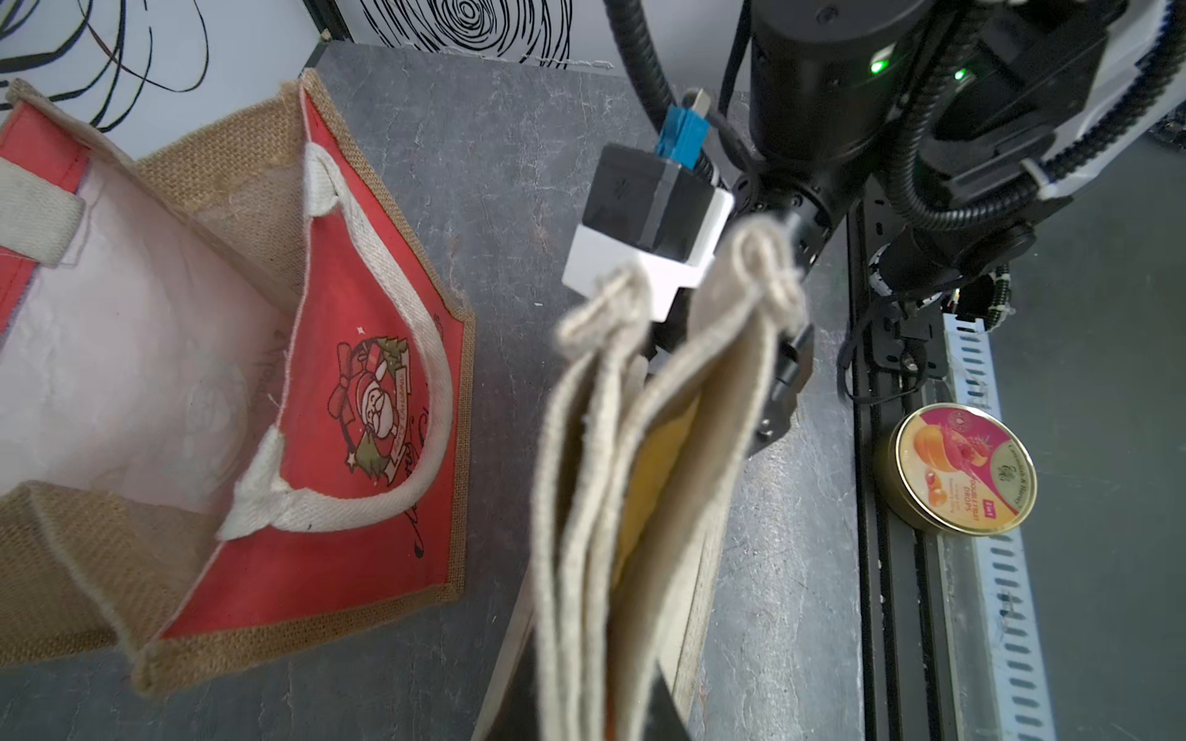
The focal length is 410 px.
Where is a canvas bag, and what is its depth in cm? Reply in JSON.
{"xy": [257, 538], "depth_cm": 15.8}
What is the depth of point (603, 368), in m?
0.07
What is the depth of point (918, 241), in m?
0.37
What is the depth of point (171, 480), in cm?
26.0
